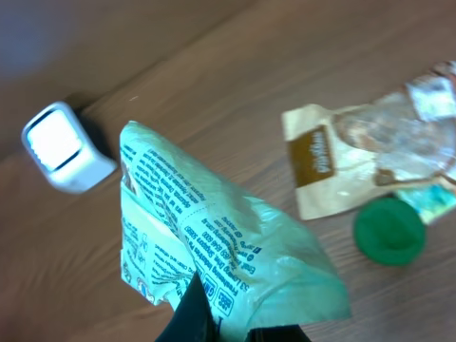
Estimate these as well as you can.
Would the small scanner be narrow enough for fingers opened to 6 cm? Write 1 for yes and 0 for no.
0
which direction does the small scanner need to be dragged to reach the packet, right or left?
right
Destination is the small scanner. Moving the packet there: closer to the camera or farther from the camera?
farther
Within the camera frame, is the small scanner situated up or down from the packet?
up
